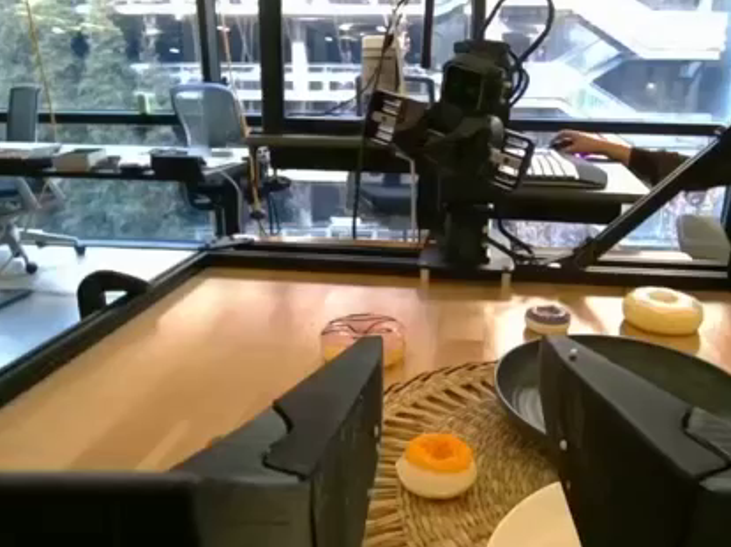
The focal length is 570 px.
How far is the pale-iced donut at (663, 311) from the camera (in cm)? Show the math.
Actual size ≈ 7.8 cm
Edges: (624, 311), (701, 311)
Size in pixels = 701 - 624 = 77 px
Depth = focal length · actual size / size in pixels = 570 · 7.8 / 77 = 57.7 cm
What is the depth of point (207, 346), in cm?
57.1
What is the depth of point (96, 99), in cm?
337.9
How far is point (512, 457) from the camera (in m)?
0.400
